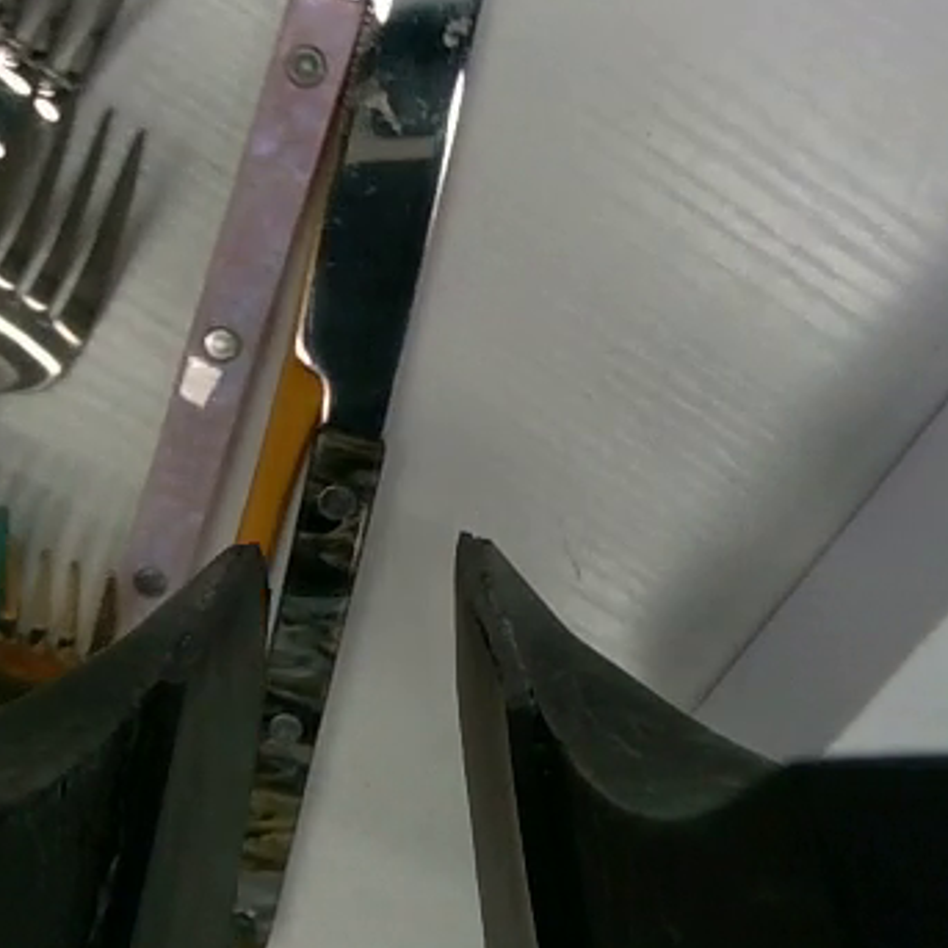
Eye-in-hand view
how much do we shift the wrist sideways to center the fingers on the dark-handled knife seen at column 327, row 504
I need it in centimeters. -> Should be 0.7 cm left.
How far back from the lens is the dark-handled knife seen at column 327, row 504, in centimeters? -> It's roughly 19.0 cm from the lens.
